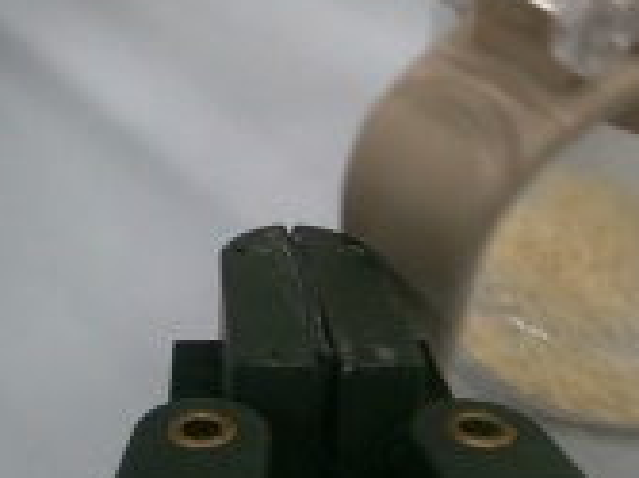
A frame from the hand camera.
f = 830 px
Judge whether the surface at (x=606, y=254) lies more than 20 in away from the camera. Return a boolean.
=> False
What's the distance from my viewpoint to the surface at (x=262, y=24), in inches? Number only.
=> 9.0
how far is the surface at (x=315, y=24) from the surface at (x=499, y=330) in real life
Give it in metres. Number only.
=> 0.102
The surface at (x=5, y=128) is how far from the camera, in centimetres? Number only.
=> 21.1
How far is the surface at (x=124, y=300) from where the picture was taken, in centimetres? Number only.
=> 17.9
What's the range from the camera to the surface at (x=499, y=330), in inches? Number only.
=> 6.7
